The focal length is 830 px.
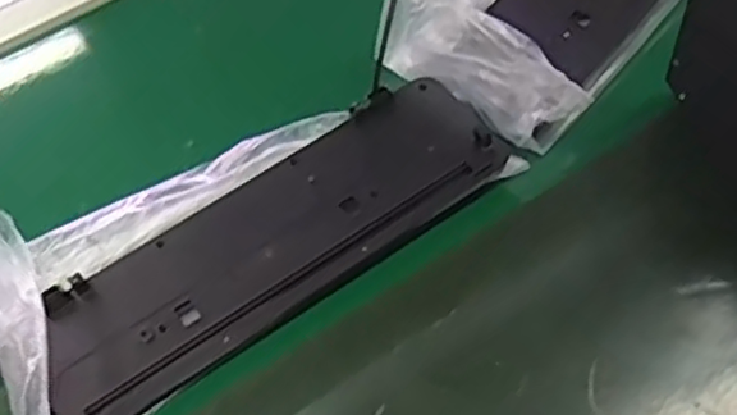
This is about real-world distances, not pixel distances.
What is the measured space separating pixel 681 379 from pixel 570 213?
0.14 metres

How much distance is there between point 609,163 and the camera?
22.73 inches

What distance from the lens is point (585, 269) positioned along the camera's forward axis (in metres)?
0.55

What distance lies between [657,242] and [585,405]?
0.13m

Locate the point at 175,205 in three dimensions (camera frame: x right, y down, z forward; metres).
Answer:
(-0.137, 0.000, 0.604)

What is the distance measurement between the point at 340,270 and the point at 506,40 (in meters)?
0.20

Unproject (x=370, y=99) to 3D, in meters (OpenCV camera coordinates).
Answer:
(0.002, -0.078, 0.618)

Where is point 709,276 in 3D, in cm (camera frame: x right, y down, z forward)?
(22.9, 4.6, 54.0)

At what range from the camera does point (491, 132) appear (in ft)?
1.99

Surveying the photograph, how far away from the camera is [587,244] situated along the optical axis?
0.56 m

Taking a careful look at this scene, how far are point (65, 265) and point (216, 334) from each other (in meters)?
0.13

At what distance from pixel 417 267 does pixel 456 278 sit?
2.7 cm

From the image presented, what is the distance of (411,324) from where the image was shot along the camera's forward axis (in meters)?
0.53

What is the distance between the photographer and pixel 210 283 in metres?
0.56

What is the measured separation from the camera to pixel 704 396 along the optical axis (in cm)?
48.8

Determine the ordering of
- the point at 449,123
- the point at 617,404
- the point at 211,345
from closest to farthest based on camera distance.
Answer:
the point at 617,404 → the point at 211,345 → the point at 449,123

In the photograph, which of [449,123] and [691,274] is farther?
[449,123]

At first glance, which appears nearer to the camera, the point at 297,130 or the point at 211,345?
the point at 211,345

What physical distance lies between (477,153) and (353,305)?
0.14 metres

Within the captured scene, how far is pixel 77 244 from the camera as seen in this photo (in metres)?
0.59

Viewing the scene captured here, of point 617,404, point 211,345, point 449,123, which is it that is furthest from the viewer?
point 449,123

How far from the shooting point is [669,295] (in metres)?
0.53

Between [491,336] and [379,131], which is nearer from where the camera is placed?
[491,336]
